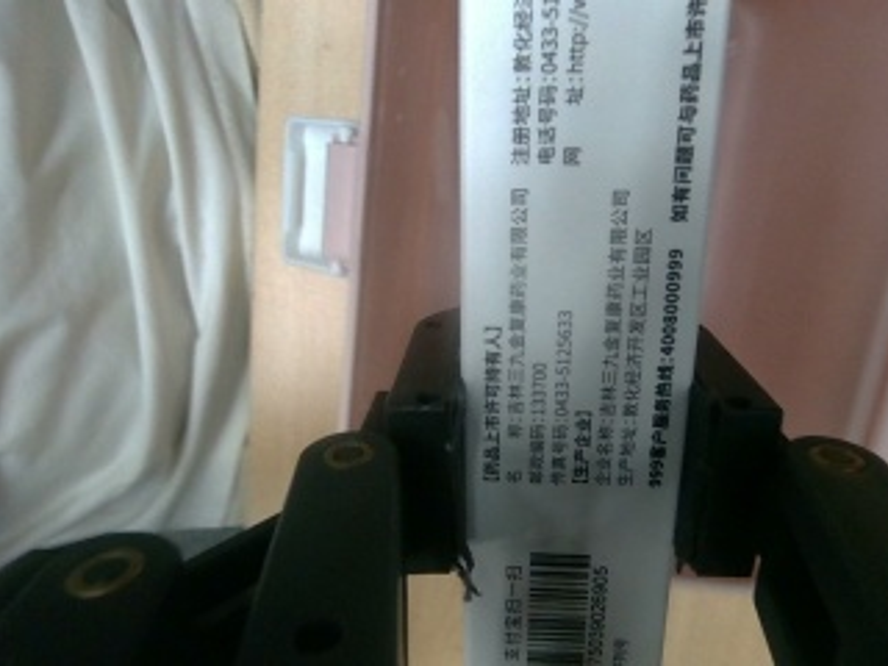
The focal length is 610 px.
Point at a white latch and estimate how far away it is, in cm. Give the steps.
Location: (317, 148)
Edge pixels: (315, 267), (321, 120)
Size in the image = √((321 − 315)² + (267 − 120)²) = 147 px
Real size ≈ 6.8 cm
Distance = focal length × real size / size in the image = 610 × 6.8 / 147 = 28.2 cm
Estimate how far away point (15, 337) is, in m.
0.27
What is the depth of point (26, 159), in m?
0.27
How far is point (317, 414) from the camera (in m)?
0.32
